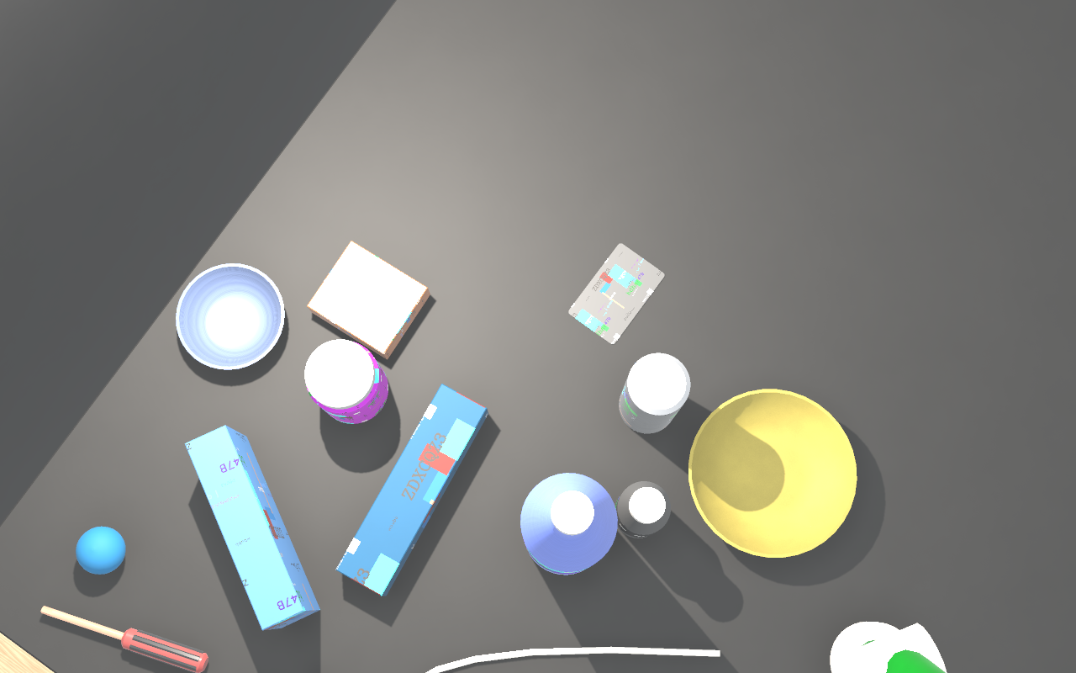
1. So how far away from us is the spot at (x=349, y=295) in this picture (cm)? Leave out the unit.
121.3
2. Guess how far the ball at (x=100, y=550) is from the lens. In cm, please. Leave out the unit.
115.6
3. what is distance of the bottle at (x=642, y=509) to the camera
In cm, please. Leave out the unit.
109.2
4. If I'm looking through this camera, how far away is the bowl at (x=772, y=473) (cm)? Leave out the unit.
120.5
